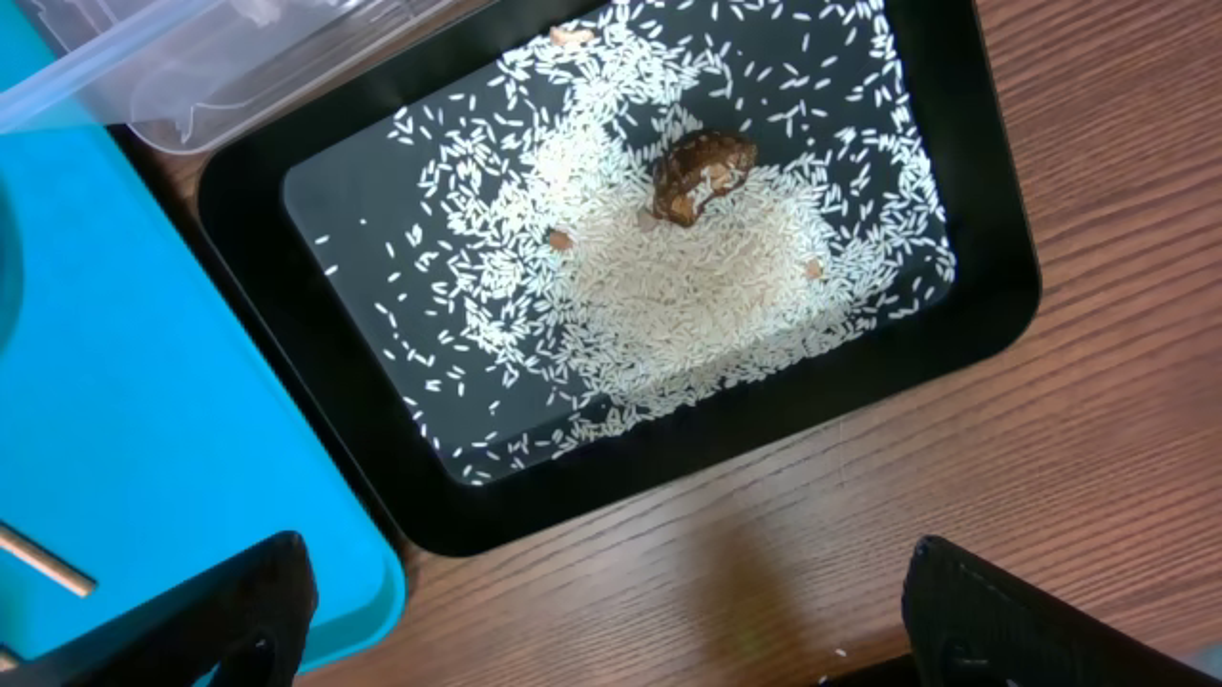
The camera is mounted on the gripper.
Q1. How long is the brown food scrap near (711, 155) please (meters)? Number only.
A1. 0.042

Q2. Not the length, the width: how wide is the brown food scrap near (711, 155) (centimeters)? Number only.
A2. 2.6

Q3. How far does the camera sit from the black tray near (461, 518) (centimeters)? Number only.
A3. 28.8

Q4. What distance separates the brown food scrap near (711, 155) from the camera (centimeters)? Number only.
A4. 23.0

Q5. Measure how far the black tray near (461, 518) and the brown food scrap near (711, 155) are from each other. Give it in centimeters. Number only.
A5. 19.4

